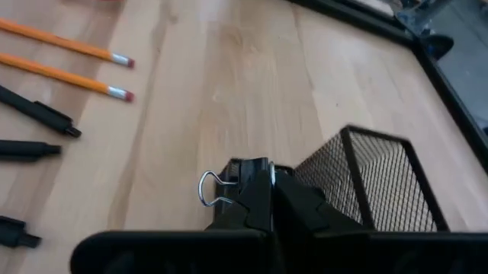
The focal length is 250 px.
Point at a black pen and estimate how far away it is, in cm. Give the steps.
Location: (17, 151)
Endpoints: (30, 162), (31, 142)
Size in pixels = sqrt((31 - 30)^2 + (162 - 142)^2) = 20 px
True size: about 1.3 cm
Depth = focal length * true size / size in pixels = 250 * 1.3 / 20 = 16.2 cm
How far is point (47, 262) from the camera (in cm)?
14.0
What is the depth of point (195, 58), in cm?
26.9
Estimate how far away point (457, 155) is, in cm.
37.1
